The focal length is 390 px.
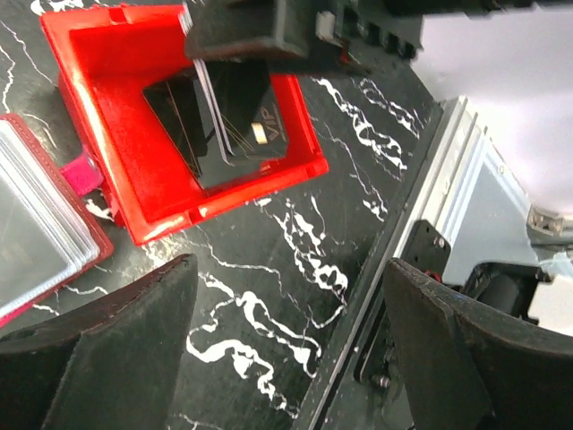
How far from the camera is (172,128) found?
0.950 ft

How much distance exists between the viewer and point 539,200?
614 mm

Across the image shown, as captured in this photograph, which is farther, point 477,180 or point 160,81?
point 477,180

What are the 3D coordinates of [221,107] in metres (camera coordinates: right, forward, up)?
(-0.035, 0.210, 0.058)

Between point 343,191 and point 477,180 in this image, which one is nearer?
point 343,191

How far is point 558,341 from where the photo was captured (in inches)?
2.67

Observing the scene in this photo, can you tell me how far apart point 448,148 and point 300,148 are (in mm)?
270

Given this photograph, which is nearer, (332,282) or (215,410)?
(215,410)

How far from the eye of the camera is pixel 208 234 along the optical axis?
306 mm

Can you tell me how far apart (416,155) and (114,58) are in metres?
0.34

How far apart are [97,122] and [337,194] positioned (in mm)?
242

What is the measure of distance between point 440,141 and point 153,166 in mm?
362

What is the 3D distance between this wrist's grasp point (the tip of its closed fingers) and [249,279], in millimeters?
182

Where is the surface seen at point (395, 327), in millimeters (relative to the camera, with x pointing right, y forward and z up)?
(38, 132, -39)

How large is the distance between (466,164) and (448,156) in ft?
0.13

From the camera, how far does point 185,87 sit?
0.966 ft

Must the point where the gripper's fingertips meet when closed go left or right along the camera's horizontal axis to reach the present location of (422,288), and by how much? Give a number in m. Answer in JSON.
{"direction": "right", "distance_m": 0.037}

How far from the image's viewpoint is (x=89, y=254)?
0.784 feet

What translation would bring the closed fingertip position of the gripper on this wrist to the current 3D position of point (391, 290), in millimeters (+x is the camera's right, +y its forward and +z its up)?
(37, -11, -8)

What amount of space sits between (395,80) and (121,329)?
0.43 metres

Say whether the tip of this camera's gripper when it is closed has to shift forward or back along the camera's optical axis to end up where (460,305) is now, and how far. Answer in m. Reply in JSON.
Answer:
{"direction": "back", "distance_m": 0.054}

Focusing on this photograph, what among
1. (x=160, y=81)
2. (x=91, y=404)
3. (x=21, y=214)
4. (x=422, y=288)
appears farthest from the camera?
(x=160, y=81)

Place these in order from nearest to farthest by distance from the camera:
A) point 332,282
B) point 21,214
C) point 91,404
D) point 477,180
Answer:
point 91,404
point 21,214
point 332,282
point 477,180

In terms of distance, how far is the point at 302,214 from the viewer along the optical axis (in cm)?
36.0

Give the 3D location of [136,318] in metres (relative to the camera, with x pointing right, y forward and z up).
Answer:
(-0.036, 0.095, -0.025)

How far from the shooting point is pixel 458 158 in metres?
0.51

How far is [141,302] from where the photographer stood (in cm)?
9.8
